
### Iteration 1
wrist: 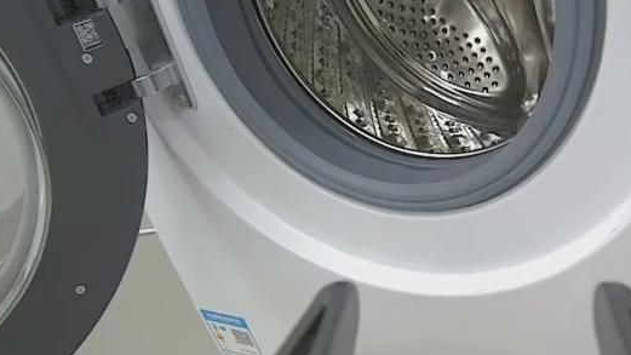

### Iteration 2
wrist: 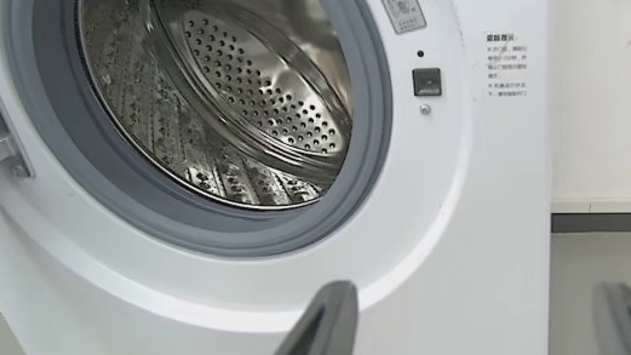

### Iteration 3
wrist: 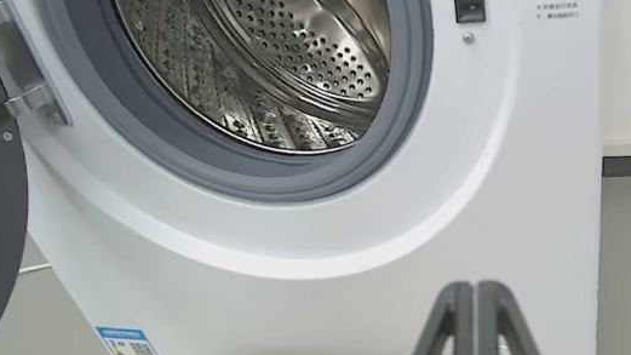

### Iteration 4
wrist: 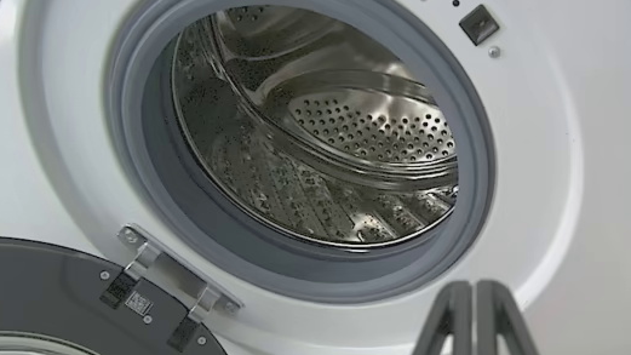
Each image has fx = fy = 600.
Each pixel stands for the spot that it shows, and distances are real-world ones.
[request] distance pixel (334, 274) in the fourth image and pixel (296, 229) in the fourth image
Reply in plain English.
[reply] As the crow flies, pixel (334, 274) in the fourth image to pixel (296, 229) in the fourth image is 10.0 cm.
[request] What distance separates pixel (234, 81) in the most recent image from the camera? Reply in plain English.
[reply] Judging by eye, pixel (234, 81) in the most recent image is 92.9 cm from the camera.
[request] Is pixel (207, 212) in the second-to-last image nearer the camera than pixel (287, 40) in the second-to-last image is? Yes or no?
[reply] yes
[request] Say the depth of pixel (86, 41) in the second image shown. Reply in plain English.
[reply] Along the camera's viewing axis, pixel (86, 41) in the second image shown is 66.0 cm out.
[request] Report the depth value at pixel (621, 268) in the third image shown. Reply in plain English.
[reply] Pixel (621, 268) in the third image shown appears at a camera distance of 84.9 cm.
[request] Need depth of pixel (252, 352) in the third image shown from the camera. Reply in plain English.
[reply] Pixel (252, 352) in the third image shown lies at roughly 72.6 cm from the camera.
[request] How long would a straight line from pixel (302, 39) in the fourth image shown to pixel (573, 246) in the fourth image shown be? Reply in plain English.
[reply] The direct distance between pixel (302, 39) in the fourth image shown and pixel (573, 246) in the fourth image shown works out to 51.0 cm.
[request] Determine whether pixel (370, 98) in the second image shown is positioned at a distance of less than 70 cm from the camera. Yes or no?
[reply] yes
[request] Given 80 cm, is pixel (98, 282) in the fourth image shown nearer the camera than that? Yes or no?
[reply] yes
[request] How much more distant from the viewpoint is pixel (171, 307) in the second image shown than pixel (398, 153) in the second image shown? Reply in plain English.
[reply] Behind pixel (398, 153) in the second image shown, at a greater camera distance, sits pixel (171, 307) in the second image shown, by 15.4 cm.
